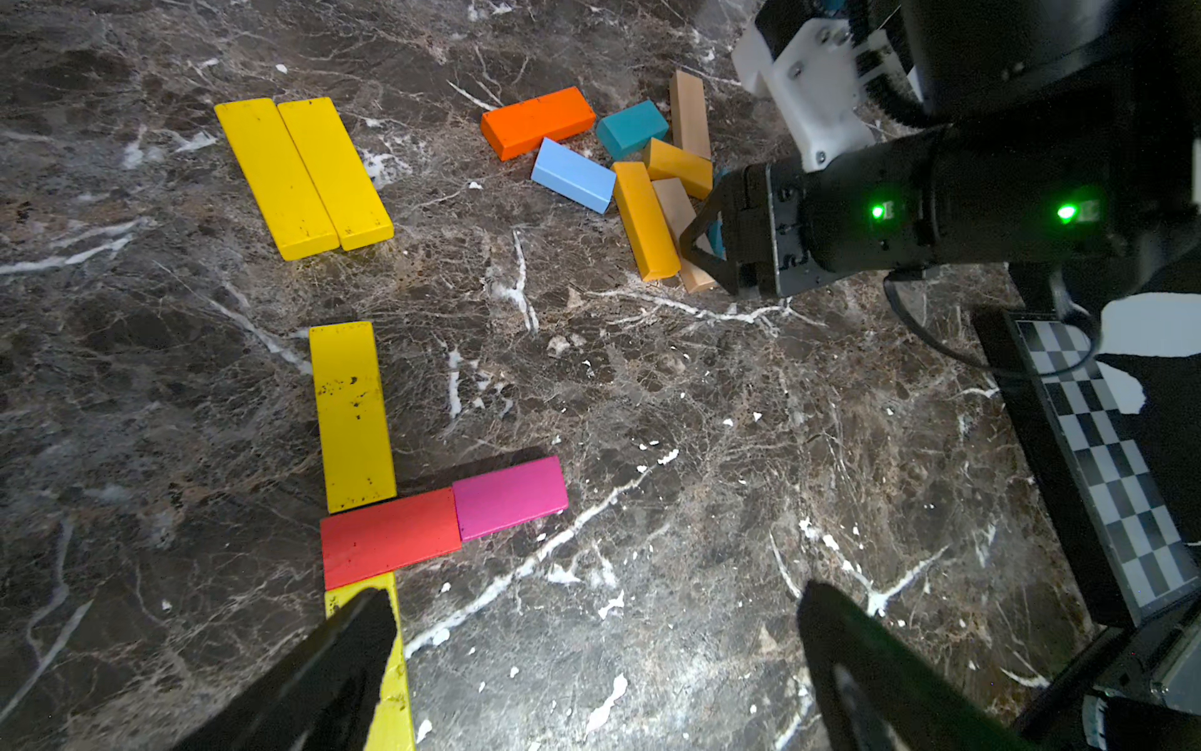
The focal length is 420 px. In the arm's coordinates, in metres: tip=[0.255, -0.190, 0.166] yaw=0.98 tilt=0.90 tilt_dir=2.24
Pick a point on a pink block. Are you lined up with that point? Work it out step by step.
Pink block: pixel (519, 494)
Where the gripper would land, going straight down: (488, 568)
Offset right in the picture: about 0.011 m
Offset up in the picture: about 0.036 m
Picture right, in the arm's axes = (cos(yaw), sin(yaw)) = (cos(0.98), sin(0.98)) = (0.557, 0.830)
Picture up, in the arm's axes = (-sin(yaw), cos(yaw)) = (-0.830, 0.557)
Move = offset right * picture right + offset up * picture up = 0.011 * (0.557, 0.830) + 0.036 * (-0.830, 0.557) = (-0.024, 0.029) m
New position = tip + move = (0.255, -0.190) + (-0.024, 0.029) = (0.231, -0.161) m
Length of the move = sqrt((-0.024)^2 + 0.029^2) = 0.038 m
Lined up (within 0.02 m)? 0.038 >= 0.02, so no
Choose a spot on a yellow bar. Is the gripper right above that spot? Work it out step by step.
Yellow bar: pixel (356, 449)
Where the gripper would land, going straight down: (488, 568)
Offset right in the picture: about -0.072 m
Offset up in the picture: about 0.053 m
Picture right, in the arm's axes = (cos(yaw), sin(yaw)) = (cos(0.98), sin(0.98)) = (0.557, 0.830)
Picture up, in the arm's axes = (-sin(yaw), cos(yaw)) = (-0.830, 0.557)
Move = offset right * picture right + offset up * picture up = -0.072 * (0.557, 0.830) + 0.053 * (-0.830, 0.557) = (-0.084, -0.030) m
New position = tip + move = (0.255, -0.190) + (-0.084, -0.030) = (0.171, -0.220) m
Length of the move = sqrt((-0.084)^2 + (-0.030)^2) = 0.089 m
Lined up (within 0.02 m)? 0.089 >= 0.02, so no
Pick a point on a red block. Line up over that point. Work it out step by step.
Red block: pixel (381, 538)
Where the gripper would land, going straight down: (488, 568)
Offset right in the picture: about -0.054 m
Offset up in the picture: about 0.014 m
Picture right, in the arm's axes = (cos(yaw), sin(yaw)) = (cos(0.98), sin(0.98)) = (0.557, 0.830)
Picture up, in the arm's axes = (-sin(yaw), cos(yaw)) = (-0.830, 0.557)
Move = offset right * picture right + offset up * picture up = -0.054 * (0.557, 0.830) + 0.014 * (-0.830, 0.557) = (-0.042, -0.037) m
New position = tip + move = (0.255, -0.190) + (-0.042, -0.037) = (0.213, -0.227) m
Length of the move = sqrt((-0.042)^2 + (-0.037)^2) = 0.056 m
Lined up to begin with (within 0.02 m)? 0.056 >= 0.02, so no
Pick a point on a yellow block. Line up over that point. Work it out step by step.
Yellow block: pixel (264, 149)
Where the gripper would land, going straight down: (488, 568)
Offset right in the picture: about -0.146 m
Offset up in the picture: about 0.205 m
Picture right, in the arm's axes = (cos(yaw), sin(yaw)) = (cos(0.98), sin(0.98)) = (0.557, 0.830)
Picture up, in the arm's axes = (-sin(yaw), cos(yaw)) = (-0.830, 0.557)
Move = offset right * picture right + offset up * picture up = -0.146 * (0.557, 0.830) + 0.205 * (-0.830, 0.557) = (-0.251, -0.007) m
New position = tip + move = (0.255, -0.190) + (-0.251, -0.007) = (0.004, -0.197) m
Length of the move = sqrt((-0.251)^2 + (-0.007)^2) = 0.251 m
Lined up to begin with (within 0.02 m)? 0.251 >= 0.02, so no
